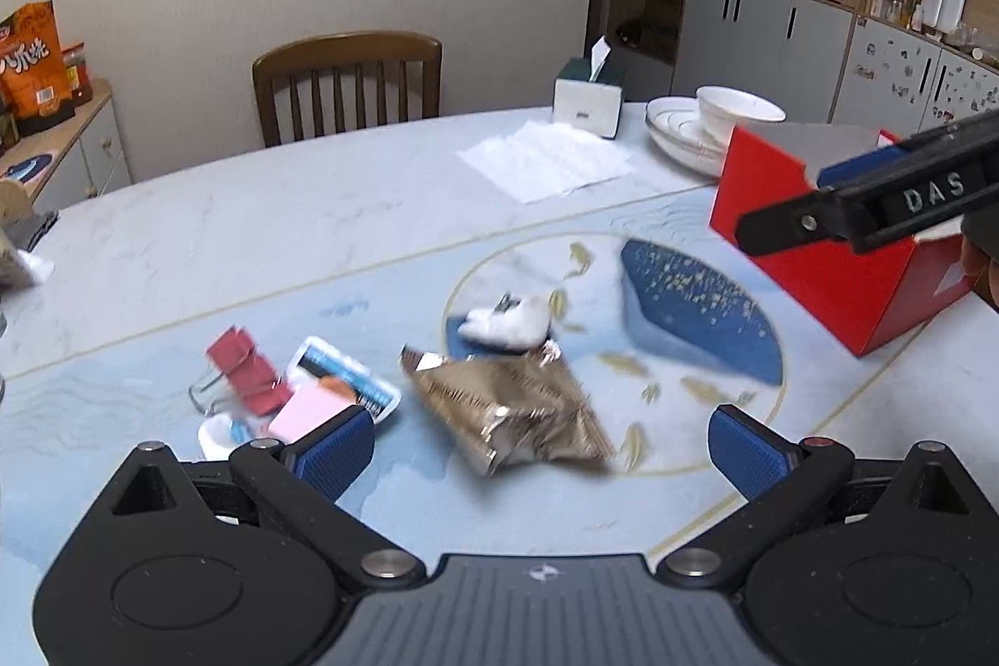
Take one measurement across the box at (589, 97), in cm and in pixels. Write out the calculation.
Real size ≈ 8.6 cm
Endpoints: (554, 93), (621, 101)
Size in pixels = √((621 - 554)² + (101 - 93)²) = 67 px
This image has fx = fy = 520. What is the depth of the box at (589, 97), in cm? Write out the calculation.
Distance = focal length × real size / size in pixels = 520 × 8.6 / 67 = 66.7 cm
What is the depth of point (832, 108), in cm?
192.1
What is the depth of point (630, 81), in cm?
303.0
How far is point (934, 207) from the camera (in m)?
0.12
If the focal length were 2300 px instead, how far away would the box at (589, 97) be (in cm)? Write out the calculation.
Distance = focal length × real size / size in pixels = 2300 × 8.6 / 67 = 295.2 cm
